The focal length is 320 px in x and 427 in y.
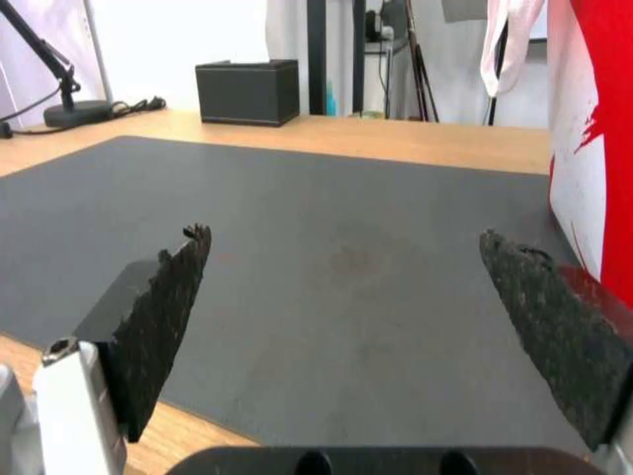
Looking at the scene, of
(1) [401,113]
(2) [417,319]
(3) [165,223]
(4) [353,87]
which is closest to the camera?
(2) [417,319]

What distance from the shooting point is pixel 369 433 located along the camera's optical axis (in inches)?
7.01

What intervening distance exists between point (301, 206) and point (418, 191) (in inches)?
5.92

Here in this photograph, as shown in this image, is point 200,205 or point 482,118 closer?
point 200,205

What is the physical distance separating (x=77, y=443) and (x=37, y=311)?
279 mm

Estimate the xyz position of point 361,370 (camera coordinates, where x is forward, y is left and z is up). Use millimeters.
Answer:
(210, -28, -65)

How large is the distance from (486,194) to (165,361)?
0.403 meters

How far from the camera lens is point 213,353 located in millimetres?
224

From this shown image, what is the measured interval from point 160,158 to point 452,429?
21.40 inches

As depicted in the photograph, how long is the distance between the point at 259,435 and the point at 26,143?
2.555 ft

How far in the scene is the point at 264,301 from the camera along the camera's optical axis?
265 mm

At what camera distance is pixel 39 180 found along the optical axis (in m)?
0.496

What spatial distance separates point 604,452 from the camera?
7.7cm

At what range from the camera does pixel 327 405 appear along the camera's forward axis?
192 mm

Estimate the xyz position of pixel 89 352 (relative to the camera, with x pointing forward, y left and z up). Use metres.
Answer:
(0.074, 0.053, -0.020)

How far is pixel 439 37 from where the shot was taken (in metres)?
2.570

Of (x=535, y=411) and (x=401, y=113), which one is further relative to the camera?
(x=401, y=113)

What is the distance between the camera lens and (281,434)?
179 millimetres

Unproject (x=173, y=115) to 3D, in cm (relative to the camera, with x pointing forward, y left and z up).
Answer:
(82.7, 37.3, 23.5)

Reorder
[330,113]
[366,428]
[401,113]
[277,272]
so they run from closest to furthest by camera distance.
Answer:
[366,428]
[277,272]
[330,113]
[401,113]

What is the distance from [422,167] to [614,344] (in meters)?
0.423

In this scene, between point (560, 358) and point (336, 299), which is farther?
point (336, 299)

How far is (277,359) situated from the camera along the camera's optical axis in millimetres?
219
